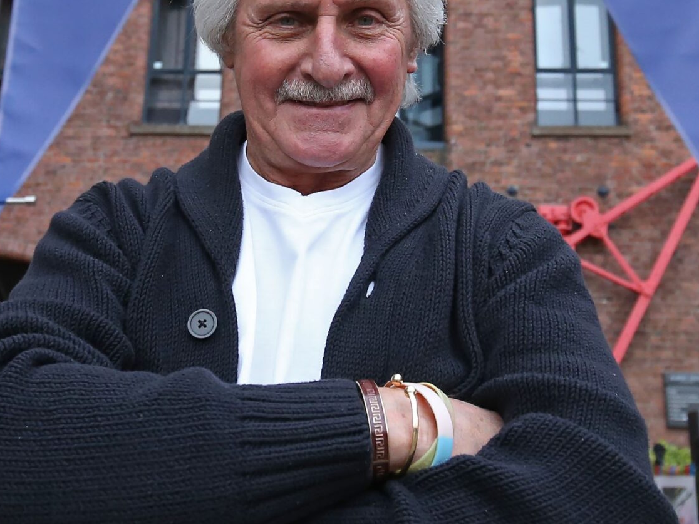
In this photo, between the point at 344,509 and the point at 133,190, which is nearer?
the point at 344,509

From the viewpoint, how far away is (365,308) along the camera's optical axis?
133cm

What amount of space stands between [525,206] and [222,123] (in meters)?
0.61

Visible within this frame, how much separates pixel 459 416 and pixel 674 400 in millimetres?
9634

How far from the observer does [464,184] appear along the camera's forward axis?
1.54 meters

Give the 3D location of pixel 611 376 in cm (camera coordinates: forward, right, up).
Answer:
(127, 38, -17)

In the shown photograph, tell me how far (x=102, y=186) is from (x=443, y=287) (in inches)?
24.4

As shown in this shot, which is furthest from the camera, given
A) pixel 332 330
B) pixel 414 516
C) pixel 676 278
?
pixel 676 278

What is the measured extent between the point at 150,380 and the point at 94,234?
0.37 m

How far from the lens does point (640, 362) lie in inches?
400

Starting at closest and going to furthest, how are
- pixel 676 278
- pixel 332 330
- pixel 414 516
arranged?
pixel 414 516 → pixel 332 330 → pixel 676 278

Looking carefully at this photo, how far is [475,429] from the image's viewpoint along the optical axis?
1.22 meters

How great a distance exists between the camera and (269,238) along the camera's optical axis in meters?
1.47

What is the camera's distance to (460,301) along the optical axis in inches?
53.3

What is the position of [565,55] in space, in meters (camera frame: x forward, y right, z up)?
(11.18, 2.85, 2.73)

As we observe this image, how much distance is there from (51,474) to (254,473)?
264mm

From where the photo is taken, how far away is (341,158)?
56.4 inches

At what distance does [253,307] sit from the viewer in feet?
4.62

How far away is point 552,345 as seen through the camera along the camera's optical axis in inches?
49.3

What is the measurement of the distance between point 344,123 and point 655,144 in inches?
393

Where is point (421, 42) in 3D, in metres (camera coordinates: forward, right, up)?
(1.66, 0.14, 0.43)

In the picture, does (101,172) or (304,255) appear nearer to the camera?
(304,255)

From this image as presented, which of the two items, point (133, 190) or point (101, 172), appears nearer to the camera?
point (133, 190)
